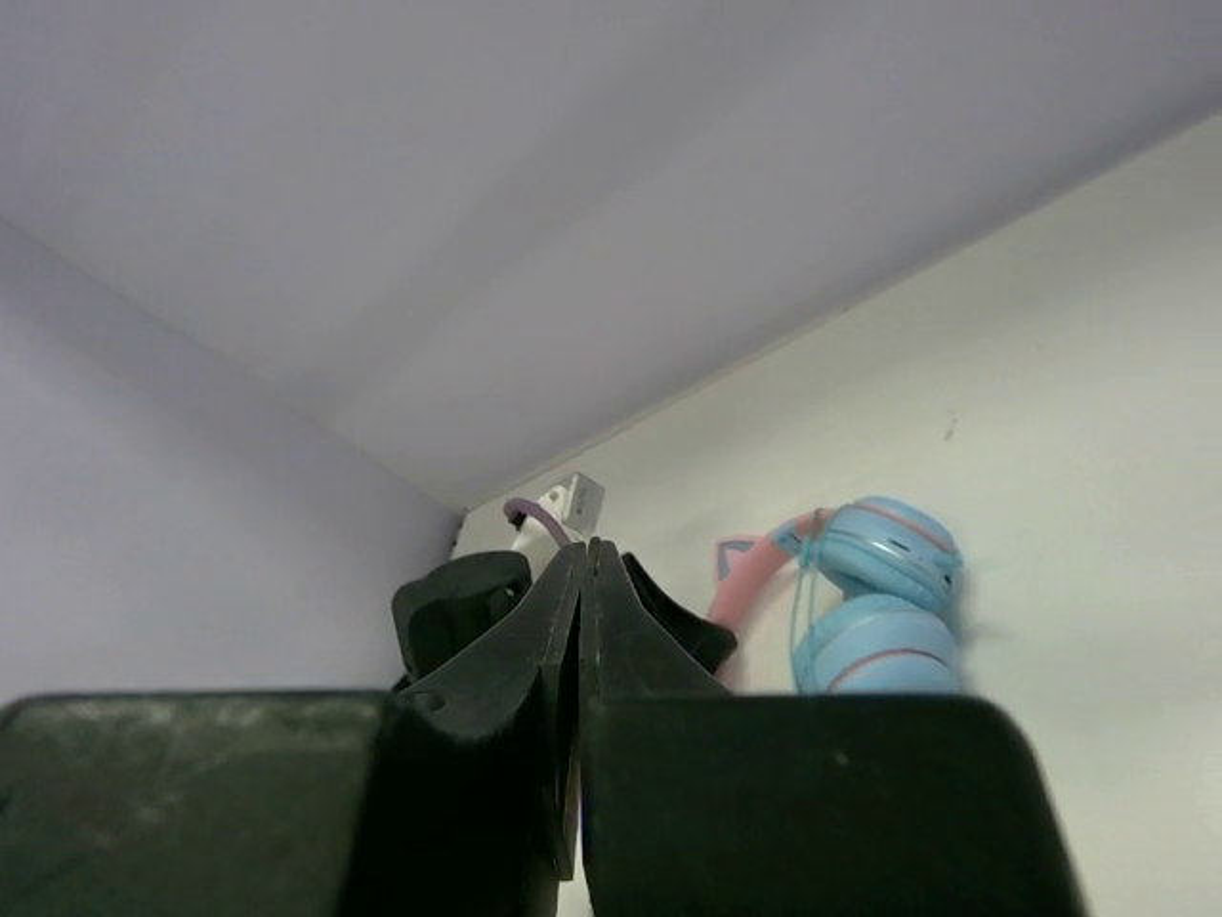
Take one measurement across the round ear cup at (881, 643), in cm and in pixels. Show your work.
True size ≈ 8.0 cm
Opposite edges: (799, 643), (955, 643)
Apparent size = 955 − 799 = 156 px
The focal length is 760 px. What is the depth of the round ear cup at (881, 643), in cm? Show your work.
Depth = focal length × true size / apparent size = 760 × 8.0 / 156 = 39.0 cm
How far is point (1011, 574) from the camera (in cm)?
42.5
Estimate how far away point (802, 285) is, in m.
0.699
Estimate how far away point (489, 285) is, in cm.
75.7
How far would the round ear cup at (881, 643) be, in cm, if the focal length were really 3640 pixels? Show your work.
Depth = focal length × true size / apparent size = 3640 × 8.0 / 156 = 186.7 cm
